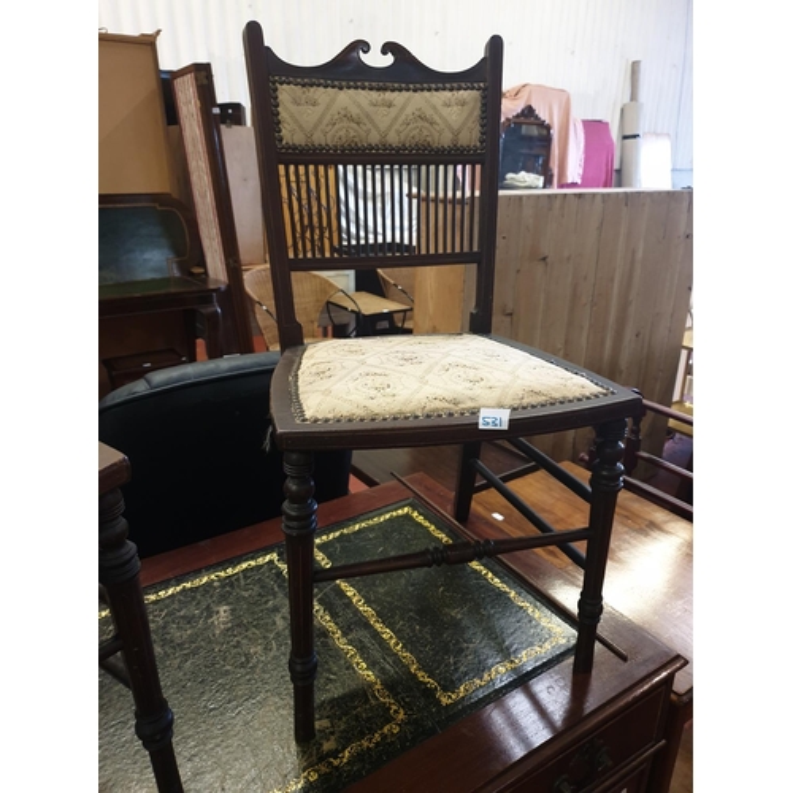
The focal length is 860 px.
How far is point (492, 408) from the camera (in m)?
0.97
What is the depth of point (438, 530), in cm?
142.4
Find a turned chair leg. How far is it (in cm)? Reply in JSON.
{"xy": [302, 586], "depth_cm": 98.6}
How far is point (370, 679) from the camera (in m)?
1.12
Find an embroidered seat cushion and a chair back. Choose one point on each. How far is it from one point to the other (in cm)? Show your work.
Embroidered seat cushion: at (427, 378), depth ≈ 102.5 cm
Chair back: at (375, 165), depth ≈ 119.8 cm
Difference across the image ≈ 30.9 cm
Depth difference = 119.8 - 102.5 = 17.3 cm
Distance = √(difference across the image² + depth difference²) = √(30.9² + 17.3²) = 35.4 cm
